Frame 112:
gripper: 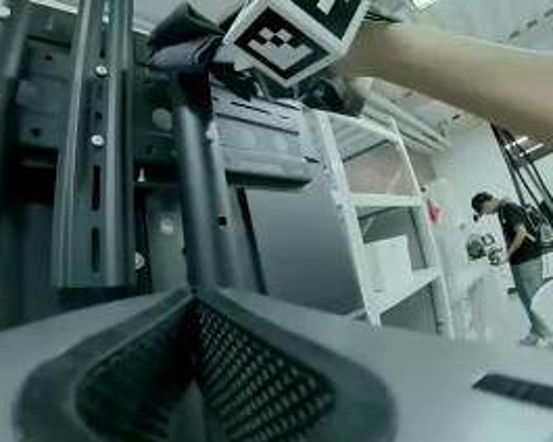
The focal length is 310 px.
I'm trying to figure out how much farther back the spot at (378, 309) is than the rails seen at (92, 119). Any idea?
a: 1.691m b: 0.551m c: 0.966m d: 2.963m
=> c
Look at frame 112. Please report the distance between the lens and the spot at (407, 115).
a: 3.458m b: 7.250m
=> a
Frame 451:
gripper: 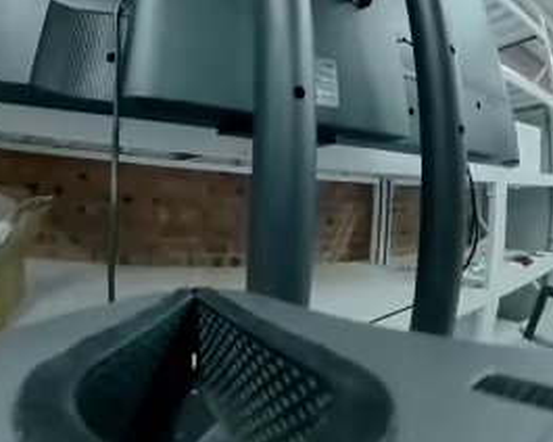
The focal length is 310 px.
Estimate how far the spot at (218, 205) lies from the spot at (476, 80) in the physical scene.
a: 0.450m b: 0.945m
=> b
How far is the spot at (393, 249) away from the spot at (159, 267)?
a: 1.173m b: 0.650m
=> a
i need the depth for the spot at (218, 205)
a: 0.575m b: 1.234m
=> b
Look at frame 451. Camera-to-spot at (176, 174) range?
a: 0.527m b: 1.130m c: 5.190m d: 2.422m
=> b
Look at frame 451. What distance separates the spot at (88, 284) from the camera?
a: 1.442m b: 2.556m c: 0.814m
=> c
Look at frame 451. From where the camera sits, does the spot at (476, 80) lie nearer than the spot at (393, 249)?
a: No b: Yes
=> b
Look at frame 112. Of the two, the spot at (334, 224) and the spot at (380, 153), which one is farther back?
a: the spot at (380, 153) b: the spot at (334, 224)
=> a
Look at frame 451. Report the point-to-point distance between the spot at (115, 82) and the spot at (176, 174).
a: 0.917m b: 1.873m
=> a
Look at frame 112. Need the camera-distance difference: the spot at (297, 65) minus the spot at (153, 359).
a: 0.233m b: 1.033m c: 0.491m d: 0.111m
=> d
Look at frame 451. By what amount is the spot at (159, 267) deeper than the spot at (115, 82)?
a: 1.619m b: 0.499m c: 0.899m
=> c
